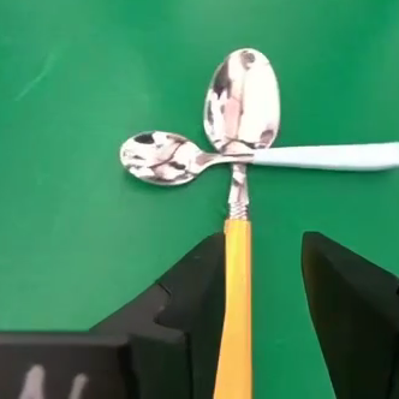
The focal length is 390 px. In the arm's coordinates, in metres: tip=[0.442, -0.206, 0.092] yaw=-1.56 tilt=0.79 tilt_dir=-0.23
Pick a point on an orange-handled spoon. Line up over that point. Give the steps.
Orange-handled spoon: at (239, 183)
Spot straight below the gripper: (206, 296)
Gap right in the image: about 0.015 m
Gap up in the image: about 0.057 m
Image right, in the arm's axes = (cos(yaw), sin(yaw)) = (cos(-1.56), sin(-1.56)) = (0.011, -1.000)
Image up, in the arm's axes = (-sin(yaw), cos(yaw)) = (1.000, 0.011)
Move = gap right * image right + gap up * image up = 0.015 * (0.011, -1.000) + 0.057 * (1.000, 0.011) = (0.057, -0.014) m
Goal = tip + move = (0.442, -0.206) + (0.057, -0.014) = (0.499, -0.220) m
Distance to move = sqrt(0.057^2 + (-0.014)^2) = 0.059 m
Lined up already (within 0.02 m)? 0.059 >= 0.02, so no
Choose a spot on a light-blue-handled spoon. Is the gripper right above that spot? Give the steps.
Light-blue-handled spoon: at (321, 156)
Spot straight below the gripper: (206, 296)
Gap right in the image: about 0.060 m
Gap up in the image: about 0.074 m
Image right, in the arm's axes = (cos(yaw), sin(yaw)) = (cos(-1.56), sin(-1.56)) = (0.011, -1.000)
Image up, in the arm's axes = (-sin(yaw), cos(yaw)) = (1.000, 0.011)
Move = gap right * image right + gap up * image up = 0.060 * (0.011, -1.000) + 0.074 * (1.000, 0.011) = (0.075, -0.059) m
Goal = tip + move = (0.442, -0.206) + (0.075, -0.059) = (0.517, -0.265) m
Distance to move = sqrt(0.075^2 + (-0.059)^2) = 0.095 m
Lined up (within 0.02 m)? 0.095 >= 0.02, so no
